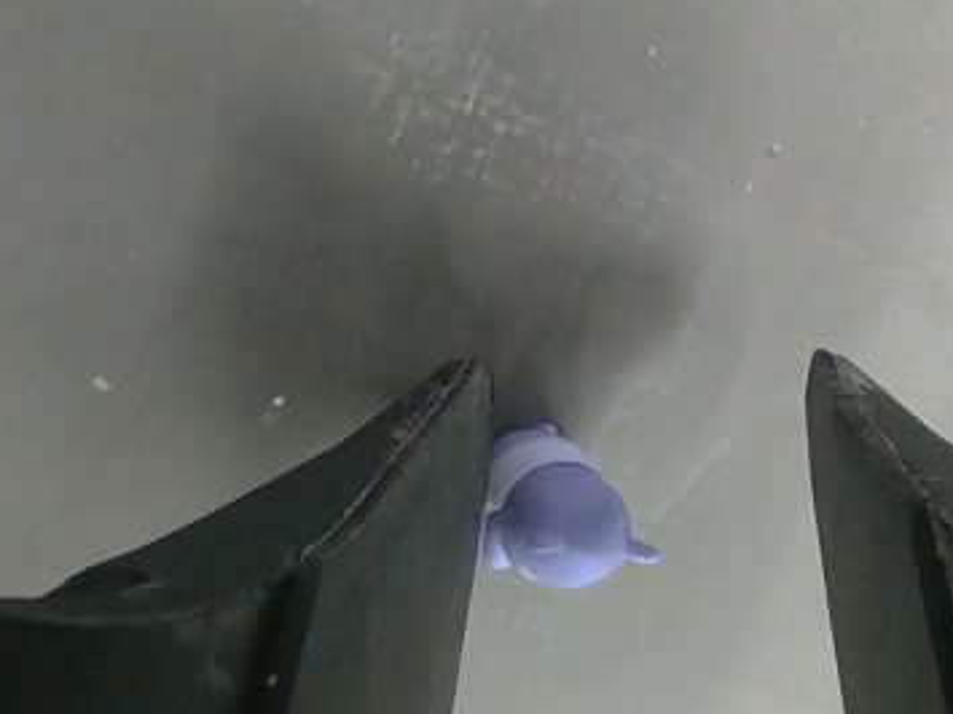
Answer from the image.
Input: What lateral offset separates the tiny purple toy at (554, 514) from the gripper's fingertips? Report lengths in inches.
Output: left 0.5 inches
